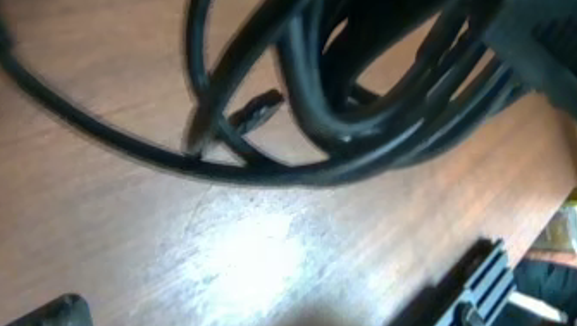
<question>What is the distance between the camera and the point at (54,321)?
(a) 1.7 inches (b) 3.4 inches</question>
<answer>(b)</answer>
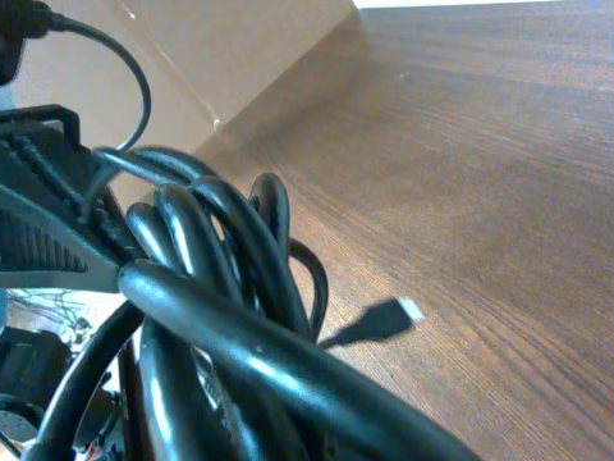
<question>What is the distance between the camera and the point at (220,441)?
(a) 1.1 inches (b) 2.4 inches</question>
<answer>(b)</answer>
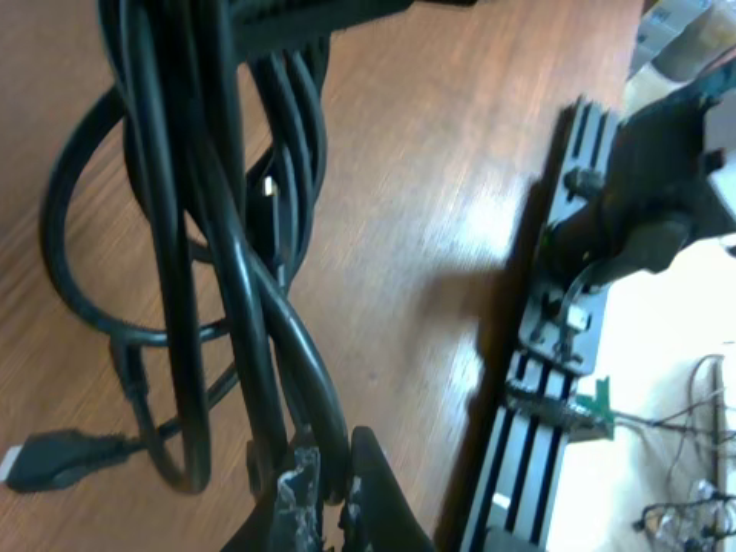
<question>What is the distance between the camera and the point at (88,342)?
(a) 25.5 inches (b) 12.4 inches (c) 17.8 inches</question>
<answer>(b)</answer>
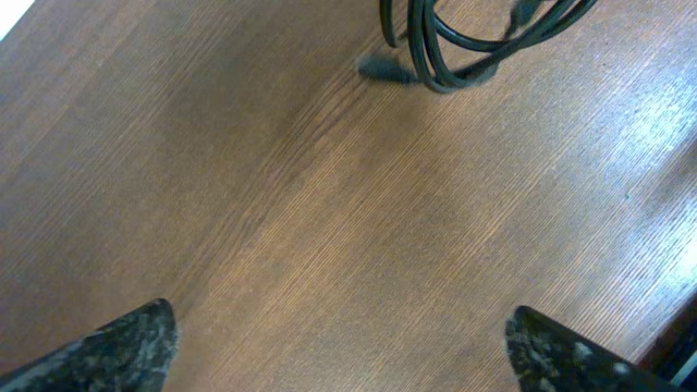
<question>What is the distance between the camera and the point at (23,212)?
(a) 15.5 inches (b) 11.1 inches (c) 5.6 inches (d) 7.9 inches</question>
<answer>(a)</answer>
